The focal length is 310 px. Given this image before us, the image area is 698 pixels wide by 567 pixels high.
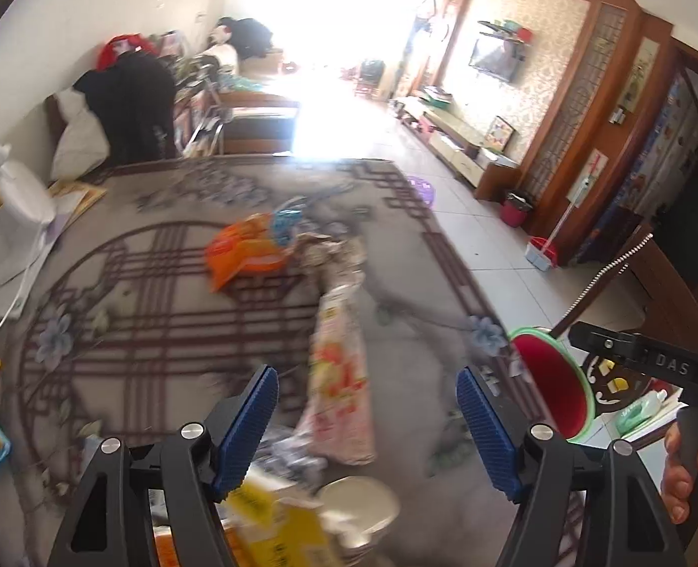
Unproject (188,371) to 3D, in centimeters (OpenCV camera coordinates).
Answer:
(-16.3, 8.7, 27.1)

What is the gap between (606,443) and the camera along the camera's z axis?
0.999 metres

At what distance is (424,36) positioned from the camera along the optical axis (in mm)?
3221

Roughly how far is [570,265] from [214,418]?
106.82 inches

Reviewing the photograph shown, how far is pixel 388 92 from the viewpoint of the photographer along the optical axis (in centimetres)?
417.3

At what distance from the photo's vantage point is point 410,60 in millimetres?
3620

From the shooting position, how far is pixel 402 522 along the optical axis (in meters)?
0.209

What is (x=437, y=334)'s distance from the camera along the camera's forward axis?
14.42 inches

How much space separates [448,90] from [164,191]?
373.2 cm

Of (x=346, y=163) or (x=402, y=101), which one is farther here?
(x=402, y=101)

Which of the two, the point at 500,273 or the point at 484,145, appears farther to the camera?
the point at 484,145

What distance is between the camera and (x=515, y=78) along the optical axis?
81.90 inches

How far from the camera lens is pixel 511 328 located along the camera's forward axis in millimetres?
1445

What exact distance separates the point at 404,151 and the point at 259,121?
62.59 inches

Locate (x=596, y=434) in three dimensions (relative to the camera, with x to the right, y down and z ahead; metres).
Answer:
(1.256, 0.766, 1.038)

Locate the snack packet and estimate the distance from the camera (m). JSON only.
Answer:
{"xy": [340, 381], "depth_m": 0.239}

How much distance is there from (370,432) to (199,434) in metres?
0.232
